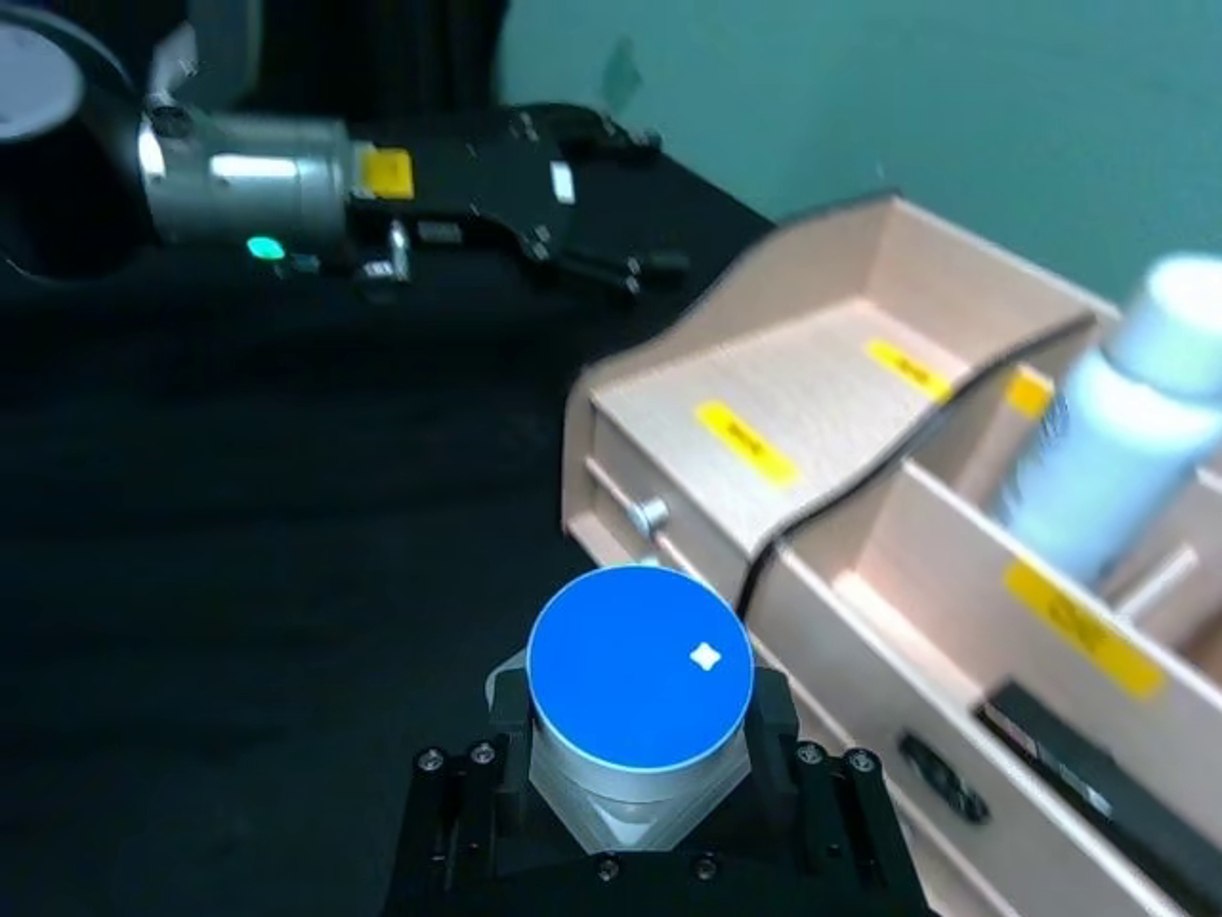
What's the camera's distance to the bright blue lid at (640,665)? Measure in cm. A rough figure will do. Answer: Roughly 16 centimetres
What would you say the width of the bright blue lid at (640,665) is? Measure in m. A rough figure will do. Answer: Roughly 0.05 metres
